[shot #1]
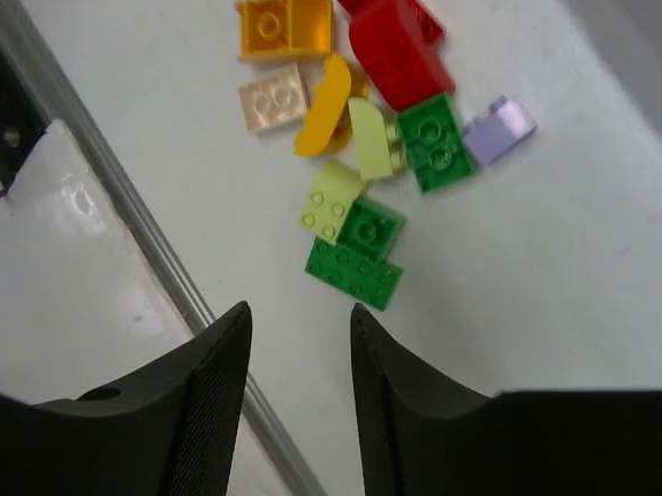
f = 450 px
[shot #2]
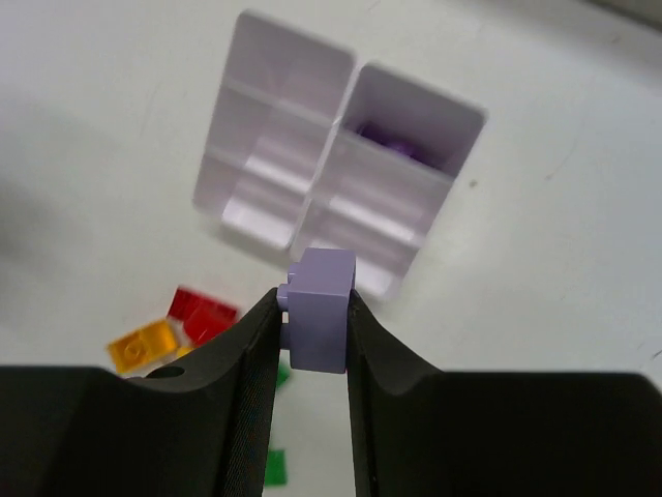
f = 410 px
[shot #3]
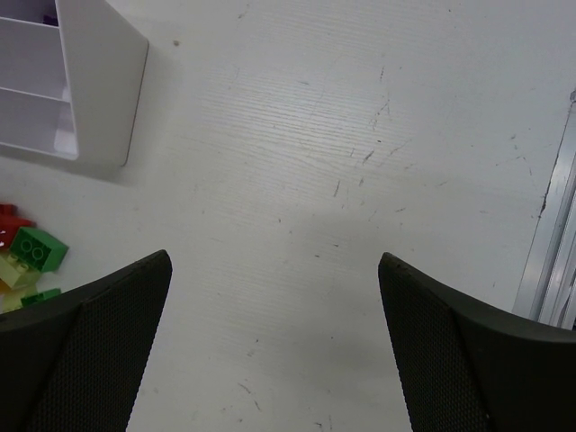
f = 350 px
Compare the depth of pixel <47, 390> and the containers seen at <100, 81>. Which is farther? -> Looks like the containers seen at <100, 81>.
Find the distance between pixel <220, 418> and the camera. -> The depth is 378 millimetres.
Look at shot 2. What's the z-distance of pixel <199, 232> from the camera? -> That's 412 millimetres.
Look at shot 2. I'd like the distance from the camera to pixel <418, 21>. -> Around 414 millimetres.
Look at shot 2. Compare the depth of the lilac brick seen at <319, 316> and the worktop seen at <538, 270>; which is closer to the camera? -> Pretty sure it's the lilac brick.
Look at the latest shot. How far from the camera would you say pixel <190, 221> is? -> 375 millimetres from the camera.
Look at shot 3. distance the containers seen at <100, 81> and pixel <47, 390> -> ~314 millimetres
